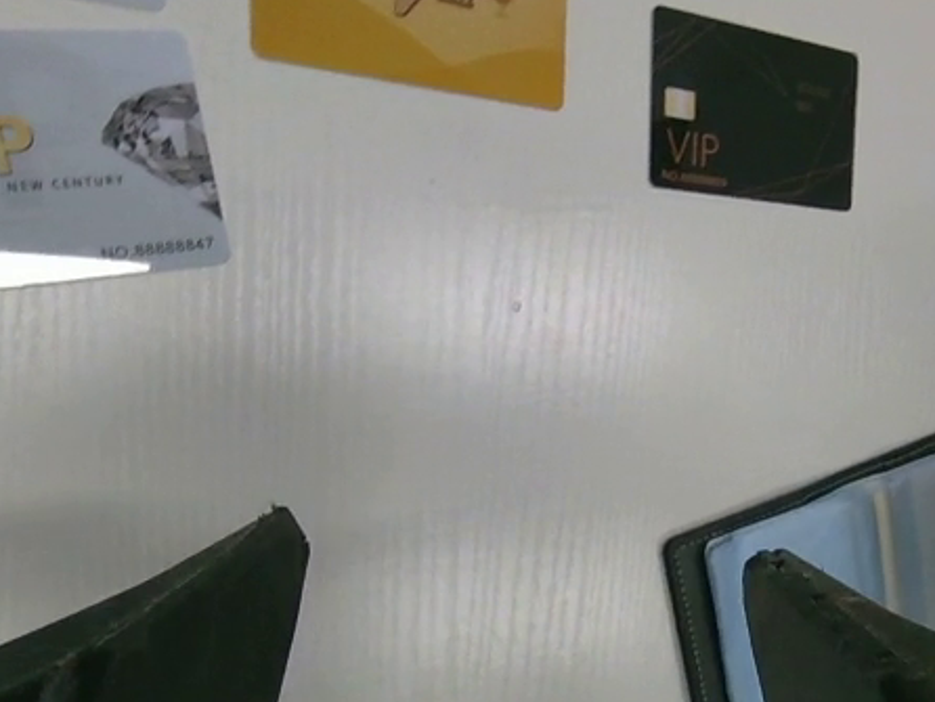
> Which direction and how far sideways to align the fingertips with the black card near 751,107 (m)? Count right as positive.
+0.071
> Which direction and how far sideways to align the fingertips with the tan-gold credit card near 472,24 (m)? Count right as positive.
-0.016
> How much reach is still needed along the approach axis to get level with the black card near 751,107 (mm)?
179
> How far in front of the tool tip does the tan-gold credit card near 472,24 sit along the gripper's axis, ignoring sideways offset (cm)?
15.3
